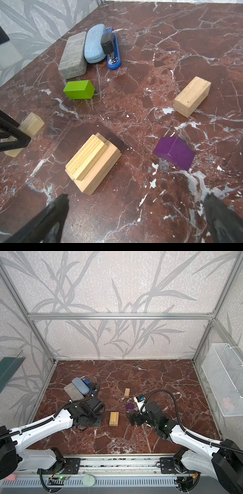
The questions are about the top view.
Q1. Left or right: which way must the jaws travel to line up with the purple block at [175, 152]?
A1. right

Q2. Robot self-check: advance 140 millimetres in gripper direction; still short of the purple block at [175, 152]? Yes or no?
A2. no

